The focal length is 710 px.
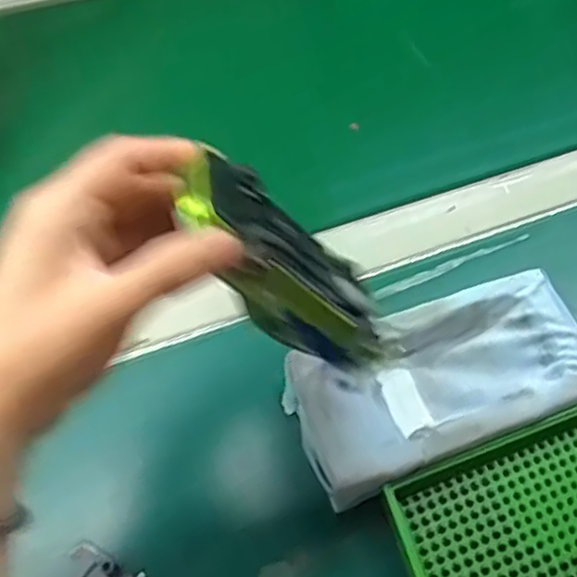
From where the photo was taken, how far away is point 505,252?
437mm

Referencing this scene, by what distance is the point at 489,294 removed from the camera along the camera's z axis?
0.392 meters

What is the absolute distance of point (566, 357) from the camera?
1.236ft

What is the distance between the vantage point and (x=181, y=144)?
0.297 m

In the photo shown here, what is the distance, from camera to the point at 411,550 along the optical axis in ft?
1.137

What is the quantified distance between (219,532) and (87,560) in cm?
14.7

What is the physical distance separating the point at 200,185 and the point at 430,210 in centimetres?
22.4

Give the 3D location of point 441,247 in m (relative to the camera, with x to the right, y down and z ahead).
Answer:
(0.102, -0.027, 0.458)

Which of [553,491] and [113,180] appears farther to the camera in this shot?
[553,491]

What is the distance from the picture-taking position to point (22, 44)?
64.9 centimetres

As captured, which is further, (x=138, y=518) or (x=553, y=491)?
(x=138, y=518)

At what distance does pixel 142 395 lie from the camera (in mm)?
516

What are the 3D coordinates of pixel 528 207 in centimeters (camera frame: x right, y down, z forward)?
(16.5, -5.5, 46.6)

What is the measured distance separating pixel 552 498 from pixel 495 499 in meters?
0.029

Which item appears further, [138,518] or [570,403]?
[138,518]

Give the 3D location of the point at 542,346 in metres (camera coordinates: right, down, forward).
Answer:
(0.141, 0.032, 0.384)

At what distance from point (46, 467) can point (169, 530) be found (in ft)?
0.290

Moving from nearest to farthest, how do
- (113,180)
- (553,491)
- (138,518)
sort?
1. (113,180)
2. (553,491)
3. (138,518)

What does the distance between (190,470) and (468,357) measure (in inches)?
8.62

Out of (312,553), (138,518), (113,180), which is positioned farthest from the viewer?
(138,518)

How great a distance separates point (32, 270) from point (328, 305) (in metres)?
0.115

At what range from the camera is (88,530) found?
0.488 metres

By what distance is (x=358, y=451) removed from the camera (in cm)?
36.3
